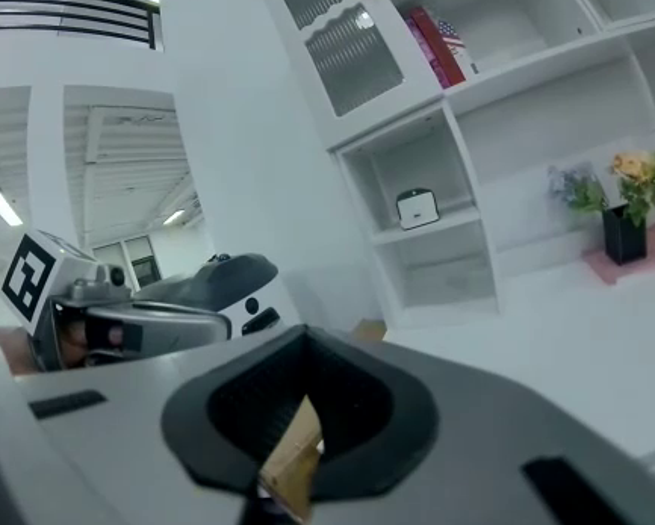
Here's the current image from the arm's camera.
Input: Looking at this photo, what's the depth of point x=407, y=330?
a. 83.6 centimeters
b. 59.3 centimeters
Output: b.
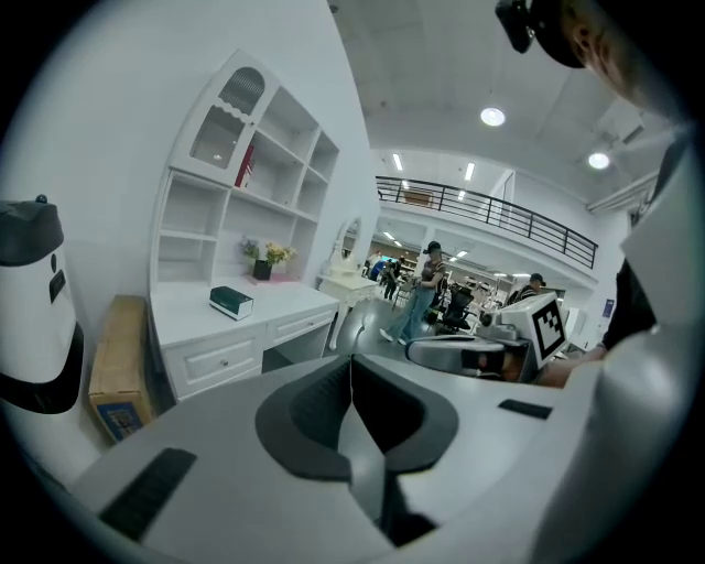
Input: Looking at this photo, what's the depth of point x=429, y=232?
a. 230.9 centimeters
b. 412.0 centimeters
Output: b.
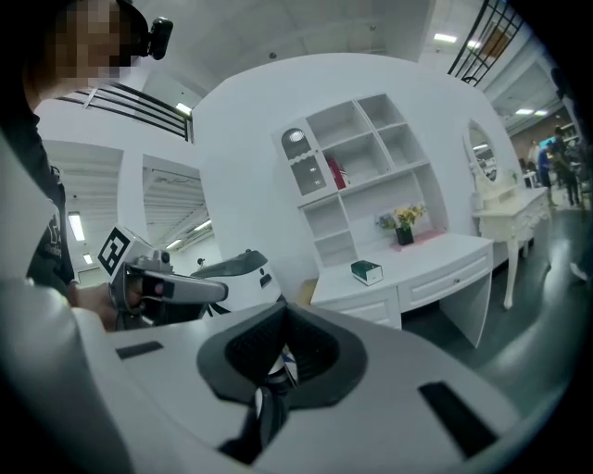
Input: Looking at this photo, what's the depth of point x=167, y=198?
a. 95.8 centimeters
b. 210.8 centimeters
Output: b.
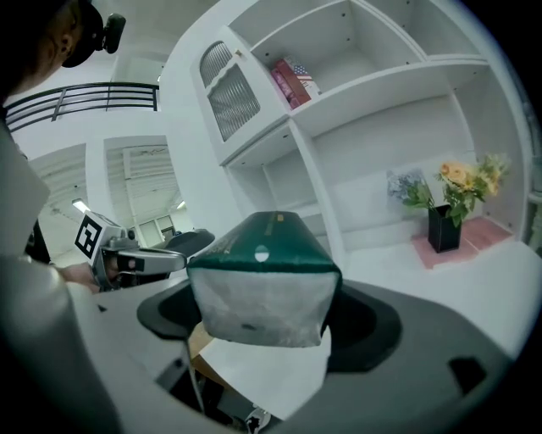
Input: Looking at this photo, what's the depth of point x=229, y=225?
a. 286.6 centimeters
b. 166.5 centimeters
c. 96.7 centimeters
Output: c.
